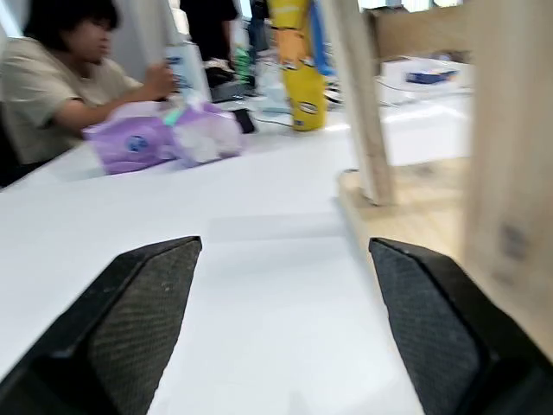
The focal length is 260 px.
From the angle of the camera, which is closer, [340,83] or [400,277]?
[400,277]

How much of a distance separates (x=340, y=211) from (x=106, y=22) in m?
1.10

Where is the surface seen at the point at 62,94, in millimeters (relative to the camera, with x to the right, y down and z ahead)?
(-666, -400, 793)

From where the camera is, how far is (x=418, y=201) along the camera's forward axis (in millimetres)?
217

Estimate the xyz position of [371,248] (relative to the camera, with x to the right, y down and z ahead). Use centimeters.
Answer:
(3.4, 0.8, 9.8)

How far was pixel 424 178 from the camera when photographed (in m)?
0.25

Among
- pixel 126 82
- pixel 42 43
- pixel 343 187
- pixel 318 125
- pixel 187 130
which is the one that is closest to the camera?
pixel 343 187

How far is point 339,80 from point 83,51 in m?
1.09

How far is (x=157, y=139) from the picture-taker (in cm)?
43.8

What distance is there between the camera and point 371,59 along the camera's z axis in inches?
6.46

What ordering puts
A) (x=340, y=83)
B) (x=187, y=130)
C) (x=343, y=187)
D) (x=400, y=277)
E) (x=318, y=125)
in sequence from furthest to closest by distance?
(x=318, y=125) → (x=187, y=130) → (x=343, y=187) → (x=340, y=83) → (x=400, y=277)

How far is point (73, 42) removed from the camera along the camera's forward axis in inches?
33.27

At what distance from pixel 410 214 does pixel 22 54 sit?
1161mm

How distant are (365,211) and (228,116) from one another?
27.4cm

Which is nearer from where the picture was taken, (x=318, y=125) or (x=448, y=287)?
(x=448, y=287)

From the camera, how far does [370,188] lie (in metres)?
0.21

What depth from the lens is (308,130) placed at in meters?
0.50

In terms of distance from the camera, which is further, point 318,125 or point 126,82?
point 126,82

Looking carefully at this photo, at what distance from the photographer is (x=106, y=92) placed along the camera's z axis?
1.02 m

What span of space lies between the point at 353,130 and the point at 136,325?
0.605 feet

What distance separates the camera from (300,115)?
1.620ft

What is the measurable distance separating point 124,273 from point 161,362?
27 mm

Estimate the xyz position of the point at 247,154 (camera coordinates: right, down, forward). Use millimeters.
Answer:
(-55, -116, 421)
